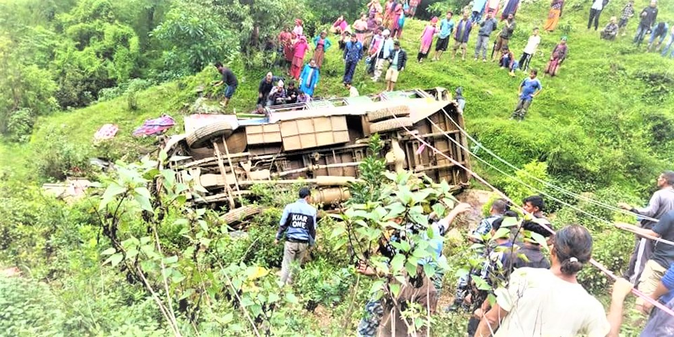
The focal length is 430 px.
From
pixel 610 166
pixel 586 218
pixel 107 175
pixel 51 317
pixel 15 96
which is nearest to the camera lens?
pixel 107 175

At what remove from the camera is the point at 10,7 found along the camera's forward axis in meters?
18.8

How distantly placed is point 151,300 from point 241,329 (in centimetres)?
140

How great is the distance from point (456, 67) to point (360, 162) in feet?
21.5

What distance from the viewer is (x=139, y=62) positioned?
1853cm

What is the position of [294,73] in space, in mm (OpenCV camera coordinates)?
(-1178, -2667, 12086)

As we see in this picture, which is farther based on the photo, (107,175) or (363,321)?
(363,321)

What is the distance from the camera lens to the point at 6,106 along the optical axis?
12.9m

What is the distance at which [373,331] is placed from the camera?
143 inches

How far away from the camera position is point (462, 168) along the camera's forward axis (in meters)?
8.20

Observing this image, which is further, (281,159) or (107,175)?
(281,159)

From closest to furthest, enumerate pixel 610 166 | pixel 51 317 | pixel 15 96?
pixel 51 317 → pixel 610 166 → pixel 15 96

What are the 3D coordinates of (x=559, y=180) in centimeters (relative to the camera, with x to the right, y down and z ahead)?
(487, 26, 945)

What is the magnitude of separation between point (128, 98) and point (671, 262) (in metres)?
12.8

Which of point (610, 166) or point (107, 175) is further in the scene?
point (610, 166)

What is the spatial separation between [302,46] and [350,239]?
33.2 feet

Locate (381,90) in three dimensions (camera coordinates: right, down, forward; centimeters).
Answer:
(122, -215, 1195)

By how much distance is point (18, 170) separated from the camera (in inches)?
389

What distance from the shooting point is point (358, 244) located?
2.60m

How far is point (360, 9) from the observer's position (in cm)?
1916

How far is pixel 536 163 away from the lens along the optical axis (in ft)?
31.4

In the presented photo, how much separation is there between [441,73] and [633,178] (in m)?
5.66

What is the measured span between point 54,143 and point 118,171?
895 cm
